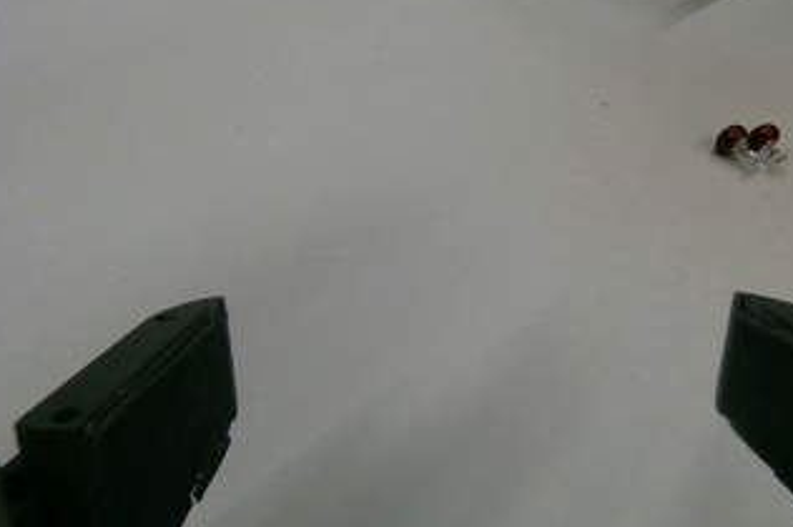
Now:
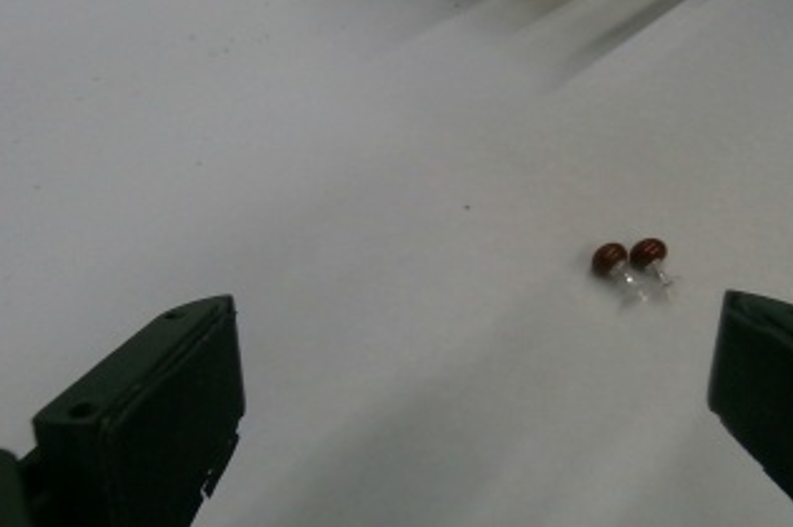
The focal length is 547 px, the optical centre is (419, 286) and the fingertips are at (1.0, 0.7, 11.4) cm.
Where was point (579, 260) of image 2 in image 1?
[704, 141]
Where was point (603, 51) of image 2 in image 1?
[704, 3]
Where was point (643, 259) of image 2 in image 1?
[760, 140]
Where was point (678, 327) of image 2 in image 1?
out of view
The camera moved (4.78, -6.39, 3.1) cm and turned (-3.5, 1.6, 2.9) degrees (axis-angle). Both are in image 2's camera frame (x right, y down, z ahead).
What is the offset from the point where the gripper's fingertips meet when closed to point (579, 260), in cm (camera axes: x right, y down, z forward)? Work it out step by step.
In image 1: (704, 141)
Lens distortion: small
With the camera's turn undone = (704, 141) rotated by (3.5, -1.6, -2.9) degrees = (681, 93)
Disparity in y = 93 - 260 = -167 px
Pixels from centre = 93 - 286 = -193 px
Depth = (focal length · move down - pixels from centre · move ahead) / disparity = (547 · (-6.39) - (-193) · 3.1) / (-167) = (-3495.33 - (-598.3)) / (-167) = -2897.03 / (-167) = 17.3 cm
Right of the camera = (x - centre x) · depth / focal length = (579 - 419) · 17.3 / 547 = 5.1 cm
Down from the camera = (y - centre y) · depth / focal length = (260 - 286) · 17.3 / 547 = -0.8 cm
Offset = (right, down, depth) - fingertips = (5.1, -0.8, 17.3) - (1.0, 0.7, 11.4) = (4.1, -1.5, 5.9) cm
Between the fingers? no
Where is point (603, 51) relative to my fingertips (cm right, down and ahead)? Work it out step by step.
In image 1: (704, 3)
Lens distortion: small
With the camera's turn undone = (704, 3) rotated by (3.5, -1.6, -2.9) degrees = (679, -51)
Disparity in y = -51 - 51 = -102 px
Pixels from centre = -51 - 286 = -337 px
Depth = (focal length · move down - pixels from centre · move ahead) / disparity = (547 · (-6.39) - (-337) · 3.1) / (-102) = (-3495.33 - (-1044.7)) / (-102) = -2450.63 / (-102) = 24.0 cm
Right of the camera ≈ 8.2 cm
Down from the camera ≈ -10.5 cm
Offset = (right, down, depth) - fingertips = (8.2, -10.5, 24.0) - (1.0, 0.7, 11.4) = (7.2, -11.2, 12.6) cm
Between the fingers? no
